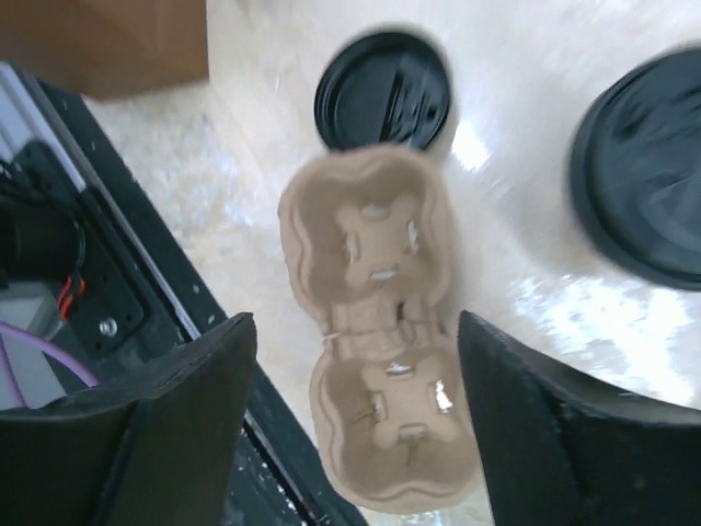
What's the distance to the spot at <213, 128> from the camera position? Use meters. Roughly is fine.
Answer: 0.34 m.
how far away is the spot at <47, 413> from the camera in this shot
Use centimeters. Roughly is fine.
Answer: 6 cm.
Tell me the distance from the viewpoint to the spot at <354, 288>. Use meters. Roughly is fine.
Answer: 0.28 m.
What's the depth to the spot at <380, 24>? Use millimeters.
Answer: 298 mm.
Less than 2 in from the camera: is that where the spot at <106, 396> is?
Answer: No.
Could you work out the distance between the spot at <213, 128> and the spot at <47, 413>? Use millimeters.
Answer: 314 mm.
